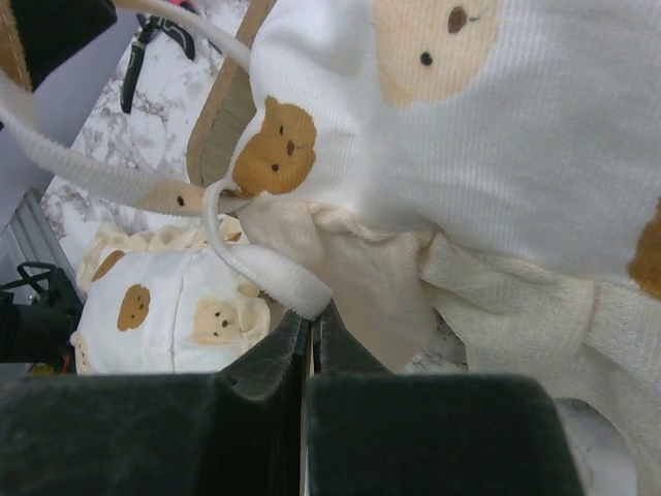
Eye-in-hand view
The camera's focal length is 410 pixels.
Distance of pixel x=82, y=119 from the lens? From where the picture was taken, pixel x=82, y=119 is about 59.8cm away.
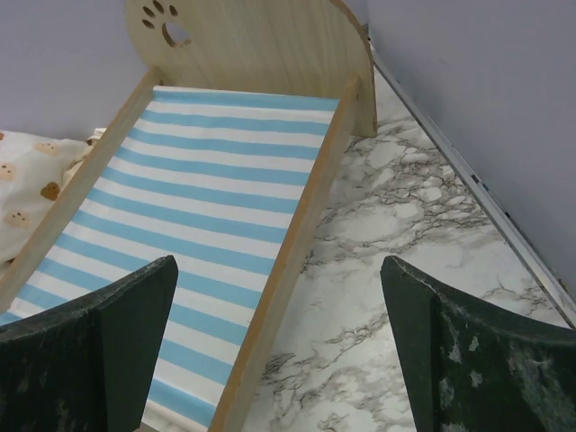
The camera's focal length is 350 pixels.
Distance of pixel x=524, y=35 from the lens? From where the picture was taken, pixel x=524, y=35 is about 33.8cm away.
